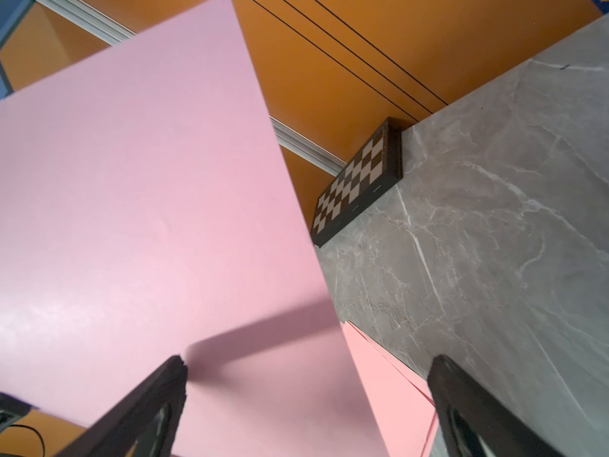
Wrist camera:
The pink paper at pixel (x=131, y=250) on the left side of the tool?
yep
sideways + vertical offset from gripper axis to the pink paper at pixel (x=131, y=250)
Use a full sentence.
The in-plane displacement from the gripper axis to the pink paper at pixel (x=131, y=250) amounts to 63 mm left and 40 mm up.
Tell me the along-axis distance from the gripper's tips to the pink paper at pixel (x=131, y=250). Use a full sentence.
Ignoring sideways offset, the pink paper at pixel (x=131, y=250) is ahead of the fingertips along the approach axis by 13 mm.
